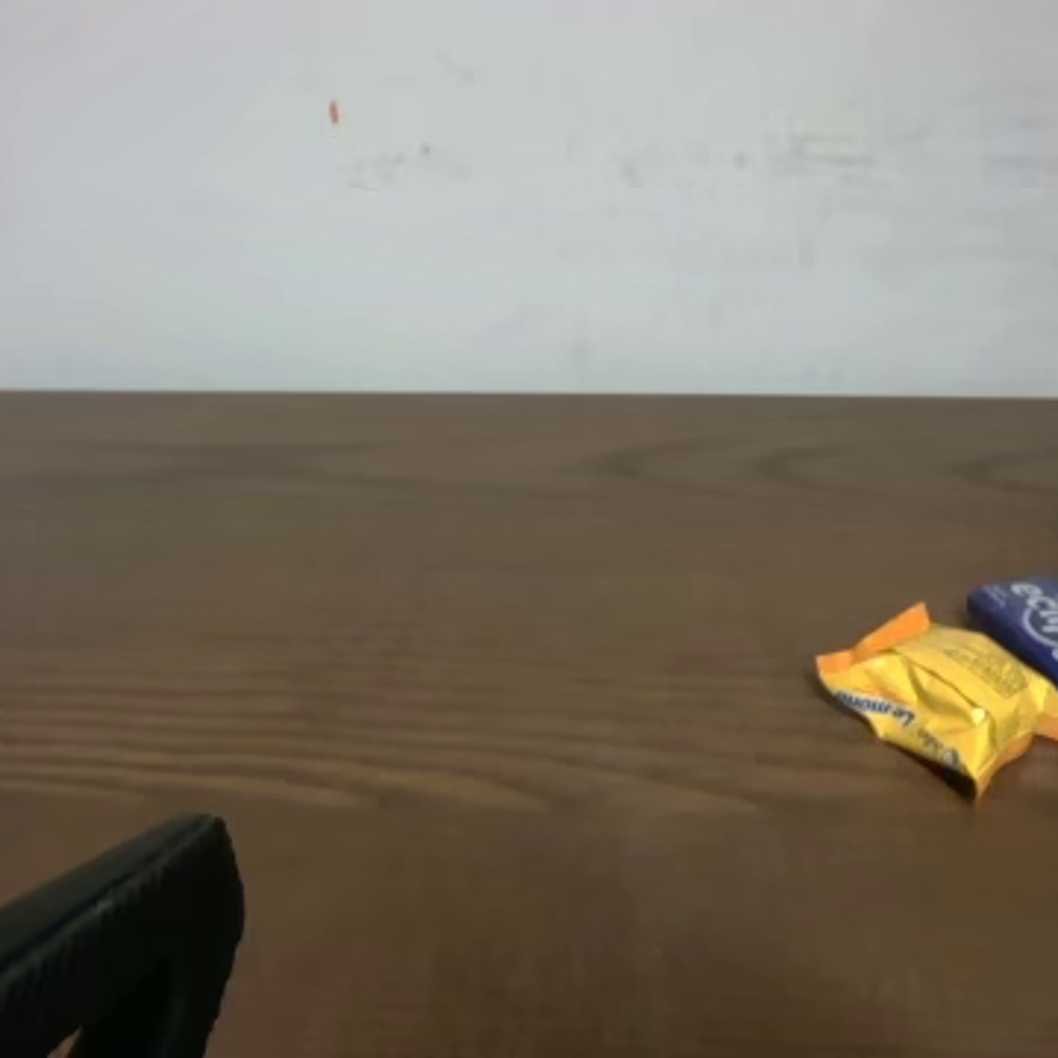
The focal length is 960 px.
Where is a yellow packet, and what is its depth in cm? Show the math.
Pixel: (944, 695)
Edge pixels: (907, 751), (988, 640)
Span in the image = √((988 − 907)² + (751 − 640)²) = 137 px
Real span ≈ 5.1 cm
Depth = focal length × real span ÷ span in the image = 960 × 5.1 ÷ 137 = 35.7 cm
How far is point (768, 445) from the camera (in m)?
0.553
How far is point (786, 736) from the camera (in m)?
0.348
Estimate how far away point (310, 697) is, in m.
0.364
